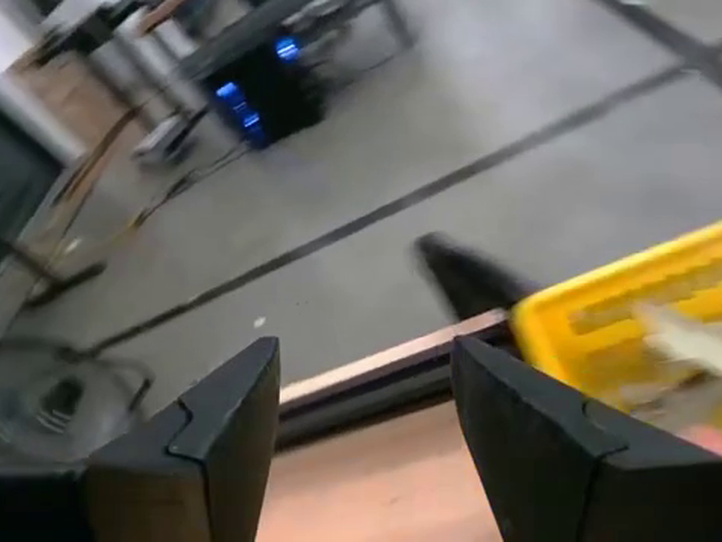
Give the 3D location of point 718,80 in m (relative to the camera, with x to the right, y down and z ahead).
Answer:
(1.002, -0.536, 1.438)

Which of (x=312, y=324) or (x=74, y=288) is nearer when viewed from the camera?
(x=312, y=324)

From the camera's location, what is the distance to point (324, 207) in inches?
81.17

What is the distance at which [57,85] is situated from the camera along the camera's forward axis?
416.4cm

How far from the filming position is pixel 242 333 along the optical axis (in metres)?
1.791

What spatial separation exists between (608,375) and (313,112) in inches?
100.71

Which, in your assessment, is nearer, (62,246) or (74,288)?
(74,288)

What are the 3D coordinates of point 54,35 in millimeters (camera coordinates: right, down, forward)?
(-1789, -1377, 2702)

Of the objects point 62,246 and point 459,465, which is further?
point 62,246

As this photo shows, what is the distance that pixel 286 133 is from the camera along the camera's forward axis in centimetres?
264.9

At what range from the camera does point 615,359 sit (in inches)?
7.89

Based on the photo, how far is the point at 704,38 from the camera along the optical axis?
1575 mm

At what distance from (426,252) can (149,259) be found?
8.619 ft

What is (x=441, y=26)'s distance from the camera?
258.9 centimetres

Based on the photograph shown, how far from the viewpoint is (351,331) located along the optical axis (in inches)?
60.13

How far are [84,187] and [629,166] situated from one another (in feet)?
13.719

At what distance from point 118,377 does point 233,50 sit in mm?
1619
